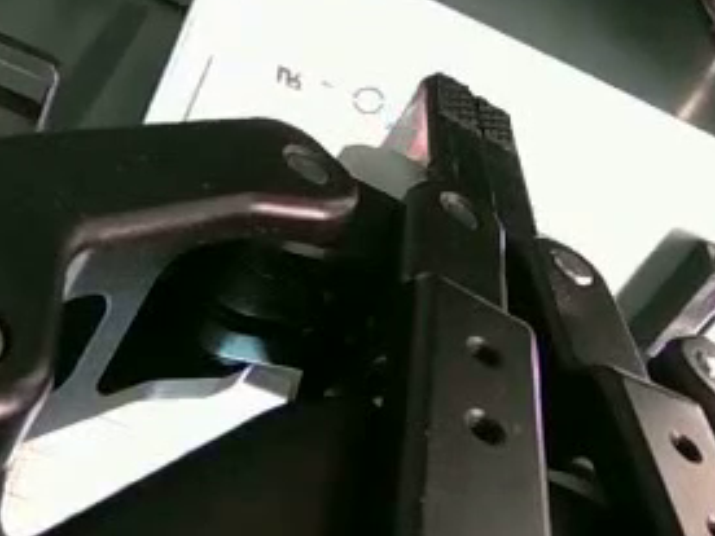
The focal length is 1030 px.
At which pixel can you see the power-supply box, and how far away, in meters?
[338,19], 0.202 meters

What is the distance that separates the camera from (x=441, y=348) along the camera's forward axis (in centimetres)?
8.9

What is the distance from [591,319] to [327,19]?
10.9 cm

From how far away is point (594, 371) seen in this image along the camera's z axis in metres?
0.101

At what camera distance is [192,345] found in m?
0.110

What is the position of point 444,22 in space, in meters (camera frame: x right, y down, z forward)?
(0.017, -0.049, 0.201)

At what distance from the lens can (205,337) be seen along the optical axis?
0.363 ft

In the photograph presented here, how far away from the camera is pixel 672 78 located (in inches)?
8.94

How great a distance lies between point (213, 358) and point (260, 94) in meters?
0.112

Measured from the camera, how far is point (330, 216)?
108 mm

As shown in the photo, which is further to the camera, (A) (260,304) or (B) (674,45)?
(B) (674,45)

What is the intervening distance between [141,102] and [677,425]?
9.36 inches

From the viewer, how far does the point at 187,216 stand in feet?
0.318

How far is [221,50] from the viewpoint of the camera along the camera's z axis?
20.8 cm

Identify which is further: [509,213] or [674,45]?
[674,45]

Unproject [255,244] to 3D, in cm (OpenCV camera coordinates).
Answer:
(-1.0, -0.2, 10.6)

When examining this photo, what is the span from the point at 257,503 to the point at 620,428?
0.114ft

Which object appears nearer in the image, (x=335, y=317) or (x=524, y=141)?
(x=335, y=317)
